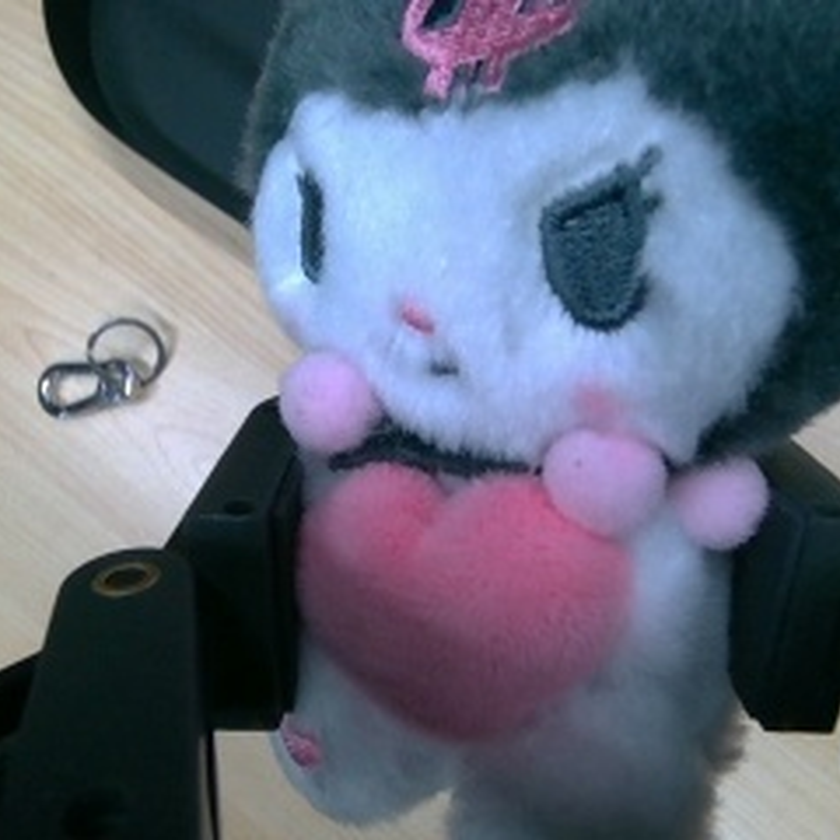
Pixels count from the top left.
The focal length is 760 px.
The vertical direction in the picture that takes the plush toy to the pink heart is down.
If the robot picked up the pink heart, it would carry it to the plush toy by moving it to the right in the frame.
